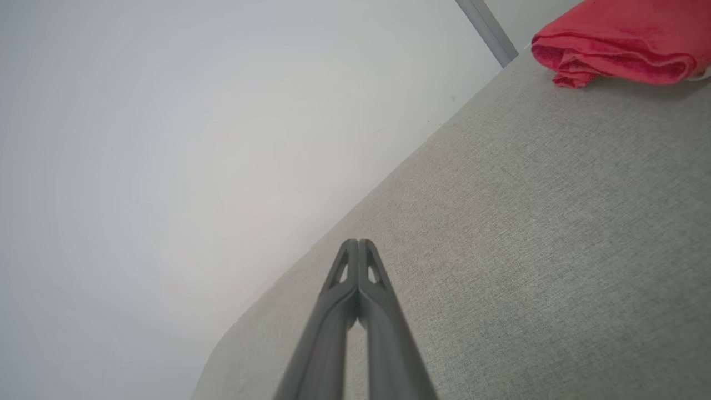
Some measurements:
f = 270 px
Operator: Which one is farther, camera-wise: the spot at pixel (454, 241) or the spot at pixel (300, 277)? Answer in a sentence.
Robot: Between the spot at pixel (454, 241) and the spot at pixel (300, 277), the one lying at greater depth is the spot at pixel (300, 277).
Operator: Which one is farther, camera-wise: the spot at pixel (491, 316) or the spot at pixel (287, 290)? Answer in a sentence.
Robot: Between the spot at pixel (491, 316) and the spot at pixel (287, 290), the one lying at greater depth is the spot at pixel (287, 290).
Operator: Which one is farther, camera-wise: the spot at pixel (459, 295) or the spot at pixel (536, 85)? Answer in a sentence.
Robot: Between the spot at pixel (459, 295) and the spot at pixel (536, 85), the one lying at greater depth is the spot at pixel (536, 85).
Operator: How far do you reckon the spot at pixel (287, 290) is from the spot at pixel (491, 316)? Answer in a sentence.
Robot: distance from the spot at pixel (287, 290) to the spot at pixel (491, 316) is roughly 37.2 cm
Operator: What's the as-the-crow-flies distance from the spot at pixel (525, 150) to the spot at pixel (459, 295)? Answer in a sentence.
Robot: The Euclidean distance from the spot at pixel (525, 150) to the spot at pixel (459, 295) measures 13.5 cm.
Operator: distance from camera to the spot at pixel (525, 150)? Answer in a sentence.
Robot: The estimated depth of the spot at pixel (525, 150) from the camera is 23.1 cm.
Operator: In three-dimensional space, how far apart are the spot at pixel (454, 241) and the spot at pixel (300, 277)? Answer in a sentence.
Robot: The actual distance between the spot at pixel (454, 241) and the spot at pixel (300, 277) is close to 30.2 cm.
